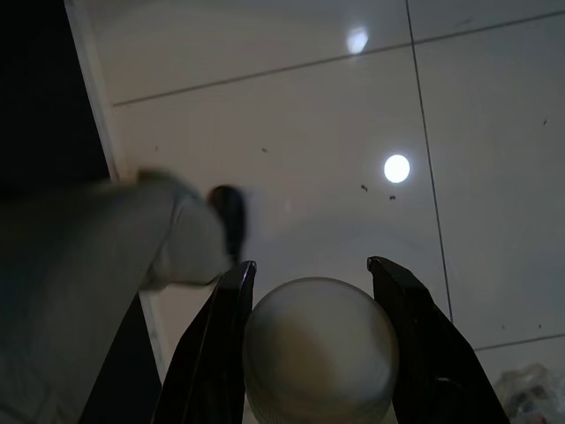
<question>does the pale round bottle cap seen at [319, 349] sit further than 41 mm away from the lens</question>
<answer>Yes</answer>
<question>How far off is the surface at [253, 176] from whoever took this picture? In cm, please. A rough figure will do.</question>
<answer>65 cm</answer>
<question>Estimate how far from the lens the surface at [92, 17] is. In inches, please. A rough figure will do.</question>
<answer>24 in</answer>
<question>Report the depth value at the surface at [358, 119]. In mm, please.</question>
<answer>641 mm</answer>
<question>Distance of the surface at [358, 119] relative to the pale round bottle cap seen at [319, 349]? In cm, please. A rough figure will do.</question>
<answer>61 cm</answer>
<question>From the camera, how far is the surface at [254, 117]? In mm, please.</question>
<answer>638 mm</answer>
